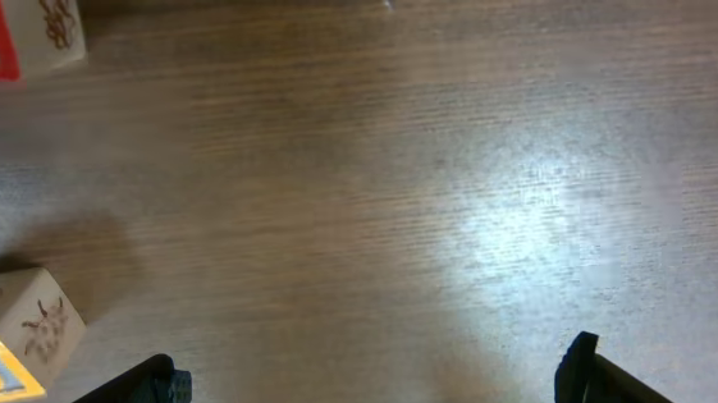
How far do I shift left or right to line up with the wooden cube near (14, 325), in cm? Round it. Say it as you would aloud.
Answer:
left by ten centimetres
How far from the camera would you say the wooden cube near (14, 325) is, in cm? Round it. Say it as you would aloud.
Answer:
thirteen centimetres
